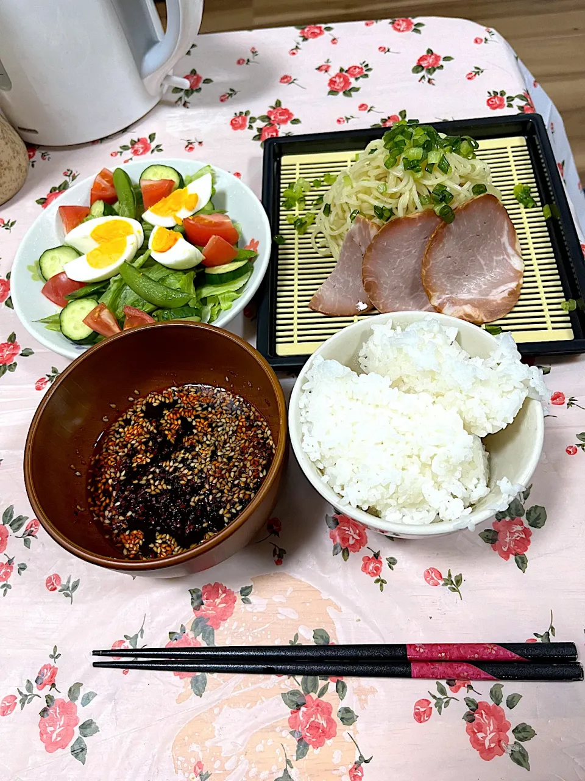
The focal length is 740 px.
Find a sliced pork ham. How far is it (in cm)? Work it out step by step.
Location: (475, 262)
Endpoints: (465, 318), (486, 194)
Size in the image = √((486 - 465)² + (318 - 194)²) = 126 px
Actual size ≈ 7.0 cm
Distance from the camera = focal length · actual size / size in the image = 740 · 7.0 / 126 = 41.1 cm
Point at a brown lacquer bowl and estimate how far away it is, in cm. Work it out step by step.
Location: (116, 385)
Endpoints: (38, 518), (251, 348)
Size in the image = √((251 - 38)² + (518 - 348)²) = 273 px
Actual size ≈ 13.3 cm
Distance from the camera = focal length · actual size / size in the image = 740 · 13.3 / 273 = 36.1 cm
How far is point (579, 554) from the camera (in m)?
0.34
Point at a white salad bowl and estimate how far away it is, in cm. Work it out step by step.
Location: (80, 195)
Endpoints: (10, 284), (263, 209)
Size in the image = √((263 - 10)² + (284 - 209)²) = 264 px
Actual size ≈ 15.7 cm
Distance from the camera = focal length · actual size / size in the image = 740 · 15.7 / 264 = 44.0 cm
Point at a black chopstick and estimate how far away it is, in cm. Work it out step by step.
Location: (365, 650)
Endpoints: (97, 655), (576, 650)
Size in the image = √((576 - 97)² + (655 - 650)²) = 479 px
Actual size ≈ 20.9 cm
Distance from the camera = focal length · actual size / size in the image = 740 · 20.9 / 479 = 32.3 cm
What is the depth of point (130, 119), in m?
0.52
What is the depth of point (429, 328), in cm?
33.4
